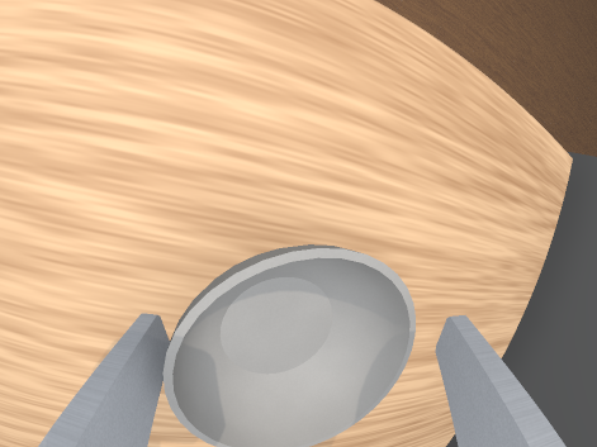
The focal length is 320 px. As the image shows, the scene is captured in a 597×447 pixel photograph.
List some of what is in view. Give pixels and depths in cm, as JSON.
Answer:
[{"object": "bowl", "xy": [289, 348], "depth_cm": 13.4}]

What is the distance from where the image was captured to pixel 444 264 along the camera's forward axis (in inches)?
6.28

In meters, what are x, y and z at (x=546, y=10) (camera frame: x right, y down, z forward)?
(1.331, -1.144, 1.075)

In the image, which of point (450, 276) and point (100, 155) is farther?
point (450, 276)

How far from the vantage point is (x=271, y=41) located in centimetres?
10.1

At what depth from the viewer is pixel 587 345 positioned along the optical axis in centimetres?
16.9

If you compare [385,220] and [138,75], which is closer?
[138,75]

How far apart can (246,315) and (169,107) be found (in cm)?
8.3

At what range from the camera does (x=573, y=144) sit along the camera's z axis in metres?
1.40

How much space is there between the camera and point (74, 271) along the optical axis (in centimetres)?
9.7

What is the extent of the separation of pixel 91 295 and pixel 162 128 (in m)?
0.07

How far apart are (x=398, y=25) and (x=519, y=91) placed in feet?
4.78

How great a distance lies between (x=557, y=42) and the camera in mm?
1153

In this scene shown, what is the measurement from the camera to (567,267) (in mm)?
203

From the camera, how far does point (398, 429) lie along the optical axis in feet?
0.65

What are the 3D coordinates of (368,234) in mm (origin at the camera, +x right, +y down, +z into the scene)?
(30, 5, 136)

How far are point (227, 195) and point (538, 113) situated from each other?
66.78 inches
